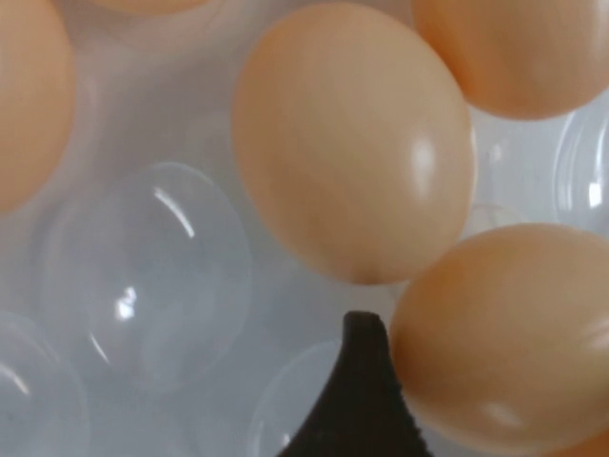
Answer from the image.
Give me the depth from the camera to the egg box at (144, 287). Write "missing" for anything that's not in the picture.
Maybe 5.3 inches.
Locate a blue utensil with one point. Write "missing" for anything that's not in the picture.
missing
